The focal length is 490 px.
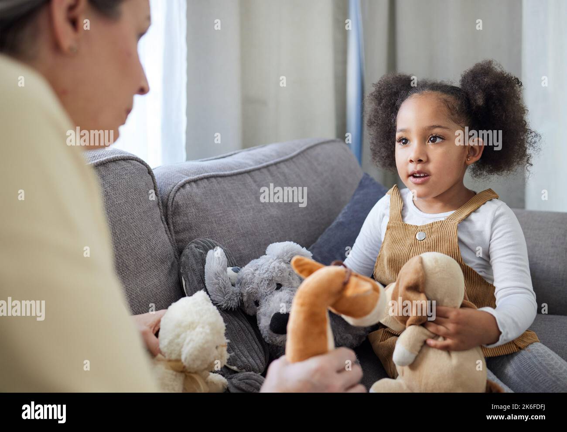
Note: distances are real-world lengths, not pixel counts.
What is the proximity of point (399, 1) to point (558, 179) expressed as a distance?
111cm

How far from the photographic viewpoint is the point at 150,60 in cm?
192

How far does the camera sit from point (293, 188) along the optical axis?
1573mm

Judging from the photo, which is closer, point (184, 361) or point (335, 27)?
point (184, 361)

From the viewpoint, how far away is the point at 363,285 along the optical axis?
623 mm

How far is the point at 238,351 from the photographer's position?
953 mm

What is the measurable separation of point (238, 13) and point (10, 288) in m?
2.01

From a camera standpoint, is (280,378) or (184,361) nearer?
(280,378)

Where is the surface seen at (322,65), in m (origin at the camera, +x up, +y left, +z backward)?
(0.72, -0.19, -2.36)

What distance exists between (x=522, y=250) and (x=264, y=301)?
0.55 meters

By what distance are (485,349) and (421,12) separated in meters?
1.83

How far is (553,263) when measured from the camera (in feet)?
5.15

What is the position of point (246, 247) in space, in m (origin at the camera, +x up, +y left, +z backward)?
(-0.08, 0.09, -1.24)

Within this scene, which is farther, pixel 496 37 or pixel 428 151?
pixel 496 37

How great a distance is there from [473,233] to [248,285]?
51 centimetres

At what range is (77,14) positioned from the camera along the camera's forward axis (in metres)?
0.45

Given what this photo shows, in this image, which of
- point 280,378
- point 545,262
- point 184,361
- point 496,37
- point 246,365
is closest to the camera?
point 280,378

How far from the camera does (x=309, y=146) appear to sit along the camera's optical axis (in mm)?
1853

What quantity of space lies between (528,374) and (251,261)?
599 mm

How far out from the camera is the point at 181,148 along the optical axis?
2.04 metres

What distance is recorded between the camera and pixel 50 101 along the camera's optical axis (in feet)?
1.19

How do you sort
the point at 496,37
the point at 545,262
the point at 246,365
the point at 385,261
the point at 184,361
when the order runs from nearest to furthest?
1. the point at 184,361
2. the point at 246,365
3. the point at 385,261
4. the point at 545,262
5. the point at 496,37

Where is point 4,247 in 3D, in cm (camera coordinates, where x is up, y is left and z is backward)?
(-2, 19, -33)
